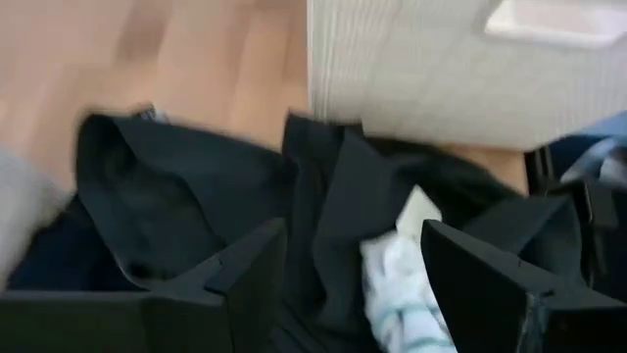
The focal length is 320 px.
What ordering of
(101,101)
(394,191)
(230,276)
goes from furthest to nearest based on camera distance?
(101,101)
(394,191)
(230,276)

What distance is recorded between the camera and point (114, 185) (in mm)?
222

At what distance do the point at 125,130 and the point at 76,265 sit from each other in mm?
98

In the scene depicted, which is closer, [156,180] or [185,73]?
[156,180]

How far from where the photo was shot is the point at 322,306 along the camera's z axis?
21.0 cm

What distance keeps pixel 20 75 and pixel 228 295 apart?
0.420 metres

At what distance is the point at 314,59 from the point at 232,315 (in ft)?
0.683

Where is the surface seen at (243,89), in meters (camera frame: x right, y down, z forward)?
(-0.082, -0.101, 0.356)

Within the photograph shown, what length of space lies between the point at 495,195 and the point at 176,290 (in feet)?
0.973

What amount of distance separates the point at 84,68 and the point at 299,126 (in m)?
0.262

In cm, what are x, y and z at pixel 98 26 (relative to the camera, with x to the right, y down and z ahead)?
(-25.3, -17.7, 36.4)

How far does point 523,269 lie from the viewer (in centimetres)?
6.7

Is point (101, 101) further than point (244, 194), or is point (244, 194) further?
point (101, 101)

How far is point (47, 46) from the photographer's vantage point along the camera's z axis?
1.138 feet

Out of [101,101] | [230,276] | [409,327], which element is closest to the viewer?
[230,276]

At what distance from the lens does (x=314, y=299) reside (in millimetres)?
216

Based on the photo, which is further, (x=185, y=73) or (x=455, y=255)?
(x=185, y=73)

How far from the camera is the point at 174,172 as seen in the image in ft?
0.755

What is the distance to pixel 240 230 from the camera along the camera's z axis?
230 mm

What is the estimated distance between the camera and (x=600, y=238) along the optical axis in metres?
0.286

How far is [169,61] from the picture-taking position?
35.9 cm

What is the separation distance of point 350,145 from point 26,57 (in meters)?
0.366

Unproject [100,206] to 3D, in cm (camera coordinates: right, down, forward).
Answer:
(-14.5, 1.8, 21.1)
